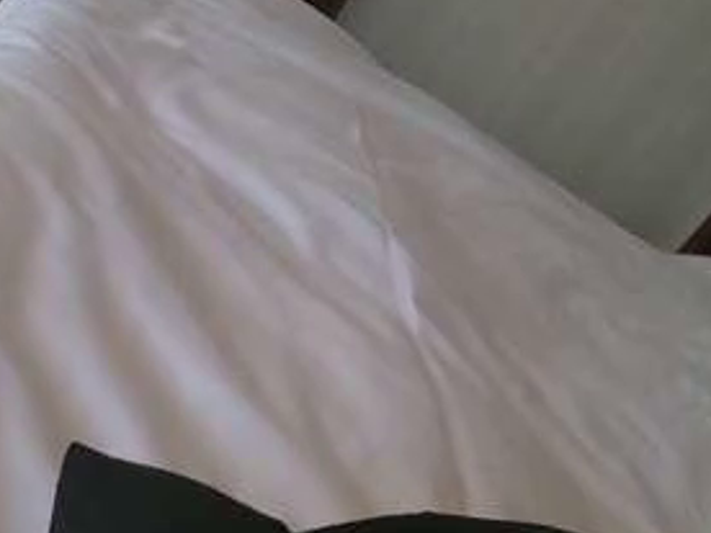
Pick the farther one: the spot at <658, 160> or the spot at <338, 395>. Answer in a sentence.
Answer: The spot at <658, 160> is further away.
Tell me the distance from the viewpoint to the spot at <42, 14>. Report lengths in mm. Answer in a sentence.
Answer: That's 766 mm.
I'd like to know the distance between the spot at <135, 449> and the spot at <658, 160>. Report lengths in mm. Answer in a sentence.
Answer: I'd say 3576 mm.
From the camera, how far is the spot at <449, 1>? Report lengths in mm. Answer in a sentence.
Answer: I'd say 3420 mm.
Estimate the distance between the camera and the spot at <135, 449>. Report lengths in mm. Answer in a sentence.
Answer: The spot at <135, 449> sits about 341 mm away.
